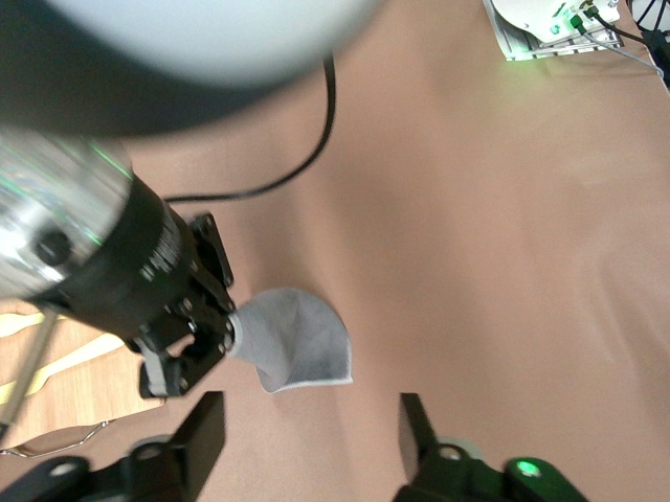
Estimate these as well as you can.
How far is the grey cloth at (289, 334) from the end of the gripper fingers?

Estimated at 0.35m.

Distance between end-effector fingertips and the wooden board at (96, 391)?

roughly 0.43m

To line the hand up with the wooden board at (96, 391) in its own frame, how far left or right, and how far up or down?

Go 0.28m left and 0.13m down.

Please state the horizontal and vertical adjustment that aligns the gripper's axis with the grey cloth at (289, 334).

Move the gripper 0.05m left and 0.07m down.

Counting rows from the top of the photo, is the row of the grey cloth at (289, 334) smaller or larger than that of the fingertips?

The row number is smaller for the grey cloth at (289, 334).

